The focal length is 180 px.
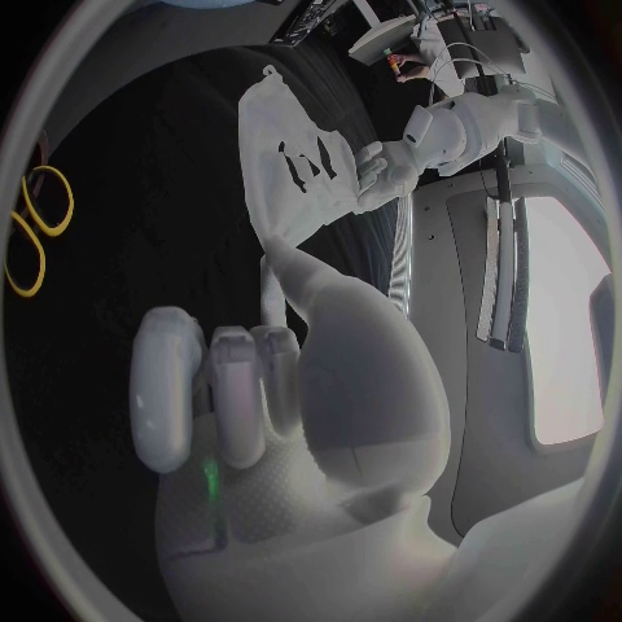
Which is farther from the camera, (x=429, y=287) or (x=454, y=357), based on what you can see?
(x=429, y=287)

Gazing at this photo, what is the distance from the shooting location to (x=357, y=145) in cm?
132.0

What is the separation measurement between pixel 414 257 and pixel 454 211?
2.720 feet

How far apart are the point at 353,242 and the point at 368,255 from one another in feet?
0.930

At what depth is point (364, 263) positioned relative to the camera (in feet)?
4.361

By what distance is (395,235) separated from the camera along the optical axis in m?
2.064

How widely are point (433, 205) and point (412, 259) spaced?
0.921 m

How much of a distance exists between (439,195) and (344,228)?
2092 millimetres

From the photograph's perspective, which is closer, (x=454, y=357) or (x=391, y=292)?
(x=454, y=357)

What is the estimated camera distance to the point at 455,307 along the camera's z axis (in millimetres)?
1216

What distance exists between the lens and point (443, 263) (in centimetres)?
147.5

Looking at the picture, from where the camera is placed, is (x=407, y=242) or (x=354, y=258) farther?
(x=407, y=242)

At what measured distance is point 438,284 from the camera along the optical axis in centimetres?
142.7

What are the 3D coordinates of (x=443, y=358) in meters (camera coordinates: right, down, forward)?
(1.105, 0.308, 1.116)

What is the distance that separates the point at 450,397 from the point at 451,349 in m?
0.321

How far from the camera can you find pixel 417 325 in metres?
1.390

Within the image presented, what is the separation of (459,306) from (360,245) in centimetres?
101.5

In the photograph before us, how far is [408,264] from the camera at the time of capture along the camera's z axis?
68.94 inches

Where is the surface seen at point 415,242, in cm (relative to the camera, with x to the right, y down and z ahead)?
(136.1, -67.1, 185.1)

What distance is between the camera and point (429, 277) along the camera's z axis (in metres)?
1.526

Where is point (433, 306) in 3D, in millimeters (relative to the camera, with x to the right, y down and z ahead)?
(1196, -29, 1374)
